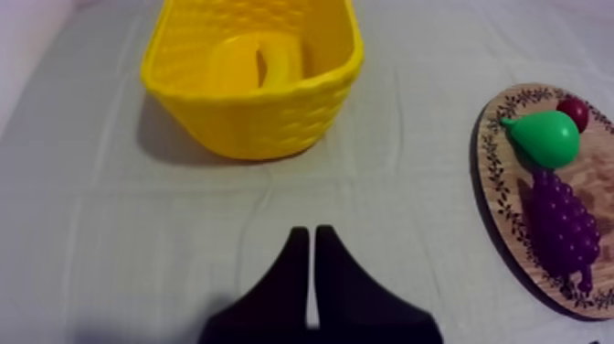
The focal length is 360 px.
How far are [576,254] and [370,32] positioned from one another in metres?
0.396

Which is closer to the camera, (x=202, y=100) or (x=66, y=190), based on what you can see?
(x=202, y=100)

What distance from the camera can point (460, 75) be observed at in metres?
0.439

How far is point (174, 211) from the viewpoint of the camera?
0.330m

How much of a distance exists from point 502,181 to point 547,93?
202 mm

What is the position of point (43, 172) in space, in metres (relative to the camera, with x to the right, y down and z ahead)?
(-0.326, -0.003, 0.348)

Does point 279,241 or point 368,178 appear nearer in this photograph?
point 279,241

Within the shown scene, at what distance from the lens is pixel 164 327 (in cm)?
26.8

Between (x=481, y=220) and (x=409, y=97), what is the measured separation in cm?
17.4

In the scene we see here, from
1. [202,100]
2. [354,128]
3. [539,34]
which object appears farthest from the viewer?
[539,34]

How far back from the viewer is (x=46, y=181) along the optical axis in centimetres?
34.3

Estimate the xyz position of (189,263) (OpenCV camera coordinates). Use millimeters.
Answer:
(-106, 81, 302)

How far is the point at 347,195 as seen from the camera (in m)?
0.343

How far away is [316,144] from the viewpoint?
1.232 ft

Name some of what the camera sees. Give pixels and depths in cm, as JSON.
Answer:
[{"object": "curved yellow toy banana", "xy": [255, 61], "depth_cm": 42.9}]

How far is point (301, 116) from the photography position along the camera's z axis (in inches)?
11.59

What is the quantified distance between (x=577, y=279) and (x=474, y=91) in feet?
0.894

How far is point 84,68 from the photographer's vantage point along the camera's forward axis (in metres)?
0.441
